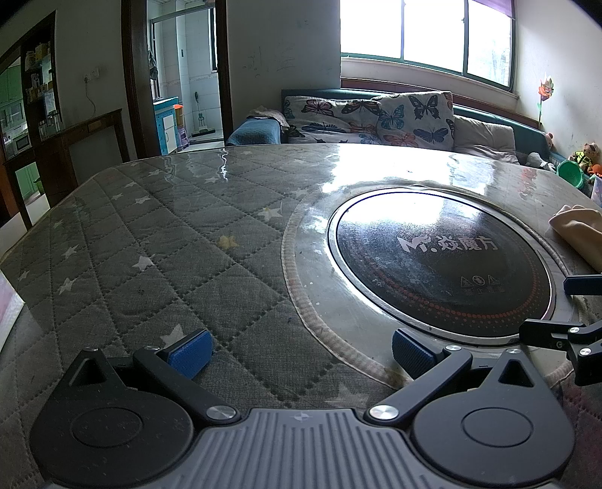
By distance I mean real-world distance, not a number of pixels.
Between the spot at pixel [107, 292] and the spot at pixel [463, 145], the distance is 209.1 centimeters.
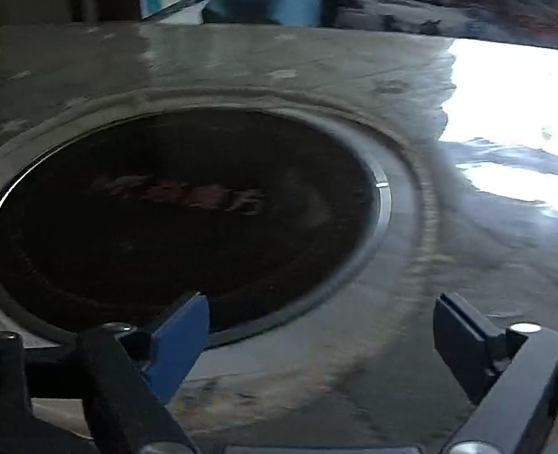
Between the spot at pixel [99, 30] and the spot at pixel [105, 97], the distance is 25.0 centimeters.
